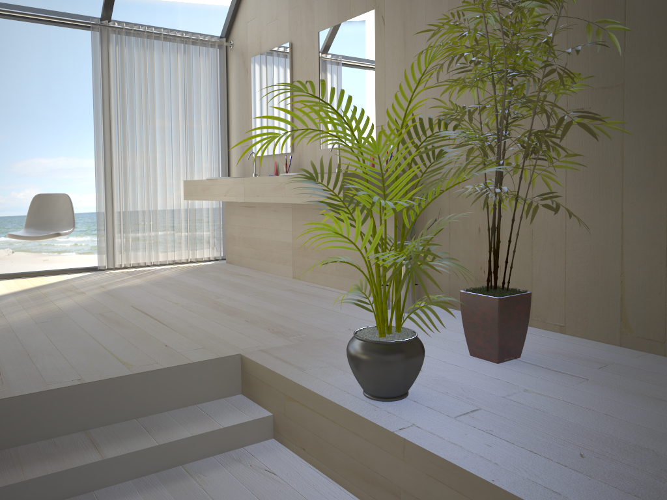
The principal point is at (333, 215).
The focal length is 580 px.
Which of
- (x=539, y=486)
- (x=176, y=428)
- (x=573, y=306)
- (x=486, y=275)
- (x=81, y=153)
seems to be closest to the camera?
(x=539, y=486)

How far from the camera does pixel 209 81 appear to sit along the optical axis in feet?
17.5

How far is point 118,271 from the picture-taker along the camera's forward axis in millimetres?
4896

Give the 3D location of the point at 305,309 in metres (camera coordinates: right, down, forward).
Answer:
(-0.16, 0.54, 3.29)

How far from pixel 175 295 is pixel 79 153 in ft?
38.7

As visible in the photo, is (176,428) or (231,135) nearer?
(176,428)

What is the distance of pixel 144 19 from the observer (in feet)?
47.8

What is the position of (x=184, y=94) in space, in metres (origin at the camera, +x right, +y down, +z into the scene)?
(-1.34, -1.09, 5.19)

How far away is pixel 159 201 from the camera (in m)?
5.13

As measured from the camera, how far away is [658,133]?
2.31 meters

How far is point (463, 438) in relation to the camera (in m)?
1.58

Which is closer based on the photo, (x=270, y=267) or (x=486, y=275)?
(x=486, y=275)

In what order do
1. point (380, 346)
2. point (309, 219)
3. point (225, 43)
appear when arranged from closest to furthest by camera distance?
point (380, 346) → point (309, 219) → point (225, 43)

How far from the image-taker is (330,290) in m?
3.89

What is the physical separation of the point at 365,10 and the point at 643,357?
2.64 m

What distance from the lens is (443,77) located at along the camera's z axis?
10.7ft

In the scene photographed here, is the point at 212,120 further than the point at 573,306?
Yes

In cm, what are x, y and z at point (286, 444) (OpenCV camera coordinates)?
(-17, 85, 212)

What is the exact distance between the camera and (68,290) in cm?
399

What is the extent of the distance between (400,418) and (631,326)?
4.18 feet

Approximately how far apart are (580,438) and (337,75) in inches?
120

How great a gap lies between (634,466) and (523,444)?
0.86 ft

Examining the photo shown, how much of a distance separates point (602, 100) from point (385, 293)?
4.58 feet
